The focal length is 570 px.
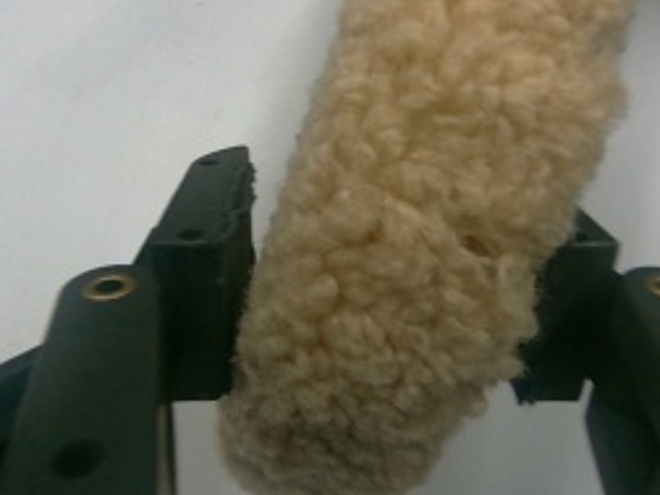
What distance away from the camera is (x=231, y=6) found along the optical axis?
0.264 m

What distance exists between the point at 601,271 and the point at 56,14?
10.66 inches

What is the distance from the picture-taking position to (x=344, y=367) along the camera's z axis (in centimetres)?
7.7

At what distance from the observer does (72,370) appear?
0.063 m

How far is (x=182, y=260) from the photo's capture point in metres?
0.081

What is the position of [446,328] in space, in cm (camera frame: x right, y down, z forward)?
(1.5, 1.1, 7.5)

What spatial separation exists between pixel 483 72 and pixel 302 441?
5.7 centimetres

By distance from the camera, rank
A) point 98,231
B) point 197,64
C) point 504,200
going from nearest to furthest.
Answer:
point 504,200
point 98,231
point 197,64

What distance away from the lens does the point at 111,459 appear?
0.053 m

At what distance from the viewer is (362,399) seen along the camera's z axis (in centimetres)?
7.8

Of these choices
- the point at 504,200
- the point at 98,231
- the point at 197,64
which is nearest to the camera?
the point at 504,200

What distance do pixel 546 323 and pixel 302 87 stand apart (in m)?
0.168

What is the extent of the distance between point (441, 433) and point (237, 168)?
0.055 meters

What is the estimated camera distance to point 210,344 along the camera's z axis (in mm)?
85

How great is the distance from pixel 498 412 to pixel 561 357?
70mm

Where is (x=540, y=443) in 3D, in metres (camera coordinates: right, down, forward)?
(0.054, 0.050, 0.148)

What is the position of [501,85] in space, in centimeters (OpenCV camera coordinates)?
(2.2, -2.1, 7.3)

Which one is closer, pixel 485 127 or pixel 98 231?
pixel 485 127

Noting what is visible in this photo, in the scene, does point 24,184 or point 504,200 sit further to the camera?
point 24,184

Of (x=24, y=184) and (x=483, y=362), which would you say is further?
(x=24, y=184)

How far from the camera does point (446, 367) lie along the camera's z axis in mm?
77

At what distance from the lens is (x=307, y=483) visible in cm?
8.7

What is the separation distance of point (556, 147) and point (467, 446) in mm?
98
